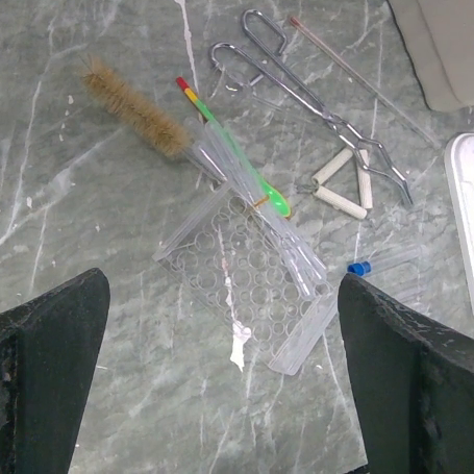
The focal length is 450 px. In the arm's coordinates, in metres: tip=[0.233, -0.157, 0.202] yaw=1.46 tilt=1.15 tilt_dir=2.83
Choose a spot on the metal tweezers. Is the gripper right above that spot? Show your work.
Metal tweezers: at (307, 99)
Where the gripper would land: (120, 304)
Offset right in the image ≈ 0.156 m
Offset up in the image ≈ 0.191 m
Image right, in the arm's axes = (cos(yaw), sin(yaw)) = (cos(1.46), sin(1.46)) = (0.111, 0.994)
Image up, in the arm's axes = (-sin(yaw), cos(yaw)) = (-0.994, 0.111)
Move = offset right × image right + offset up × image up = 0.156 × (0.111, 0.994) + 0.191 × (-0.994, 0.111) = (-0.173, 0.176) m
Target = tip + move = (0.233, -0.157) + (-0.173, 0.176) = (0.060, 0.019) m
Length of the move = √((-0.173)² + 0.176²) = 0.247 m
Lined up (within 0.02 m)? 0.247 ≥ 0.02, so no
